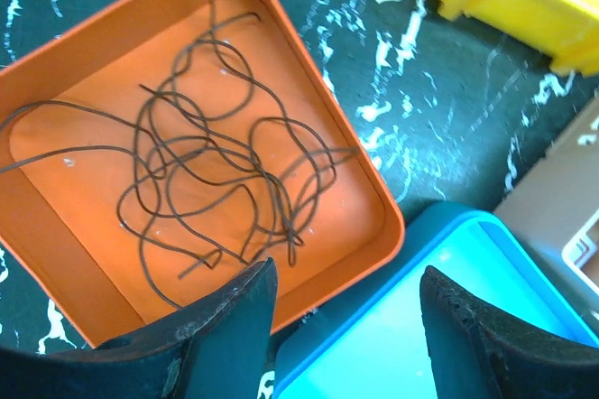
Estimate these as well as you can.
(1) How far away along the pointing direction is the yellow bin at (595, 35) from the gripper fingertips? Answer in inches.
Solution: 5.3 in.
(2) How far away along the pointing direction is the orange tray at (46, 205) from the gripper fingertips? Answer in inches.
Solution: 3.2 in.
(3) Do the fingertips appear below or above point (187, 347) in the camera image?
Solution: Above.
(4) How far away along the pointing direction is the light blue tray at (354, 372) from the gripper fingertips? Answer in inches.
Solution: 0.7 in.
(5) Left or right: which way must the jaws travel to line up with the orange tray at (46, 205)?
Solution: Left.
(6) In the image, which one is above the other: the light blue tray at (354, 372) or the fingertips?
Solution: The fingertips.
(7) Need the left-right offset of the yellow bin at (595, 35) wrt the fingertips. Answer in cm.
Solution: Right by 13.9 cm.
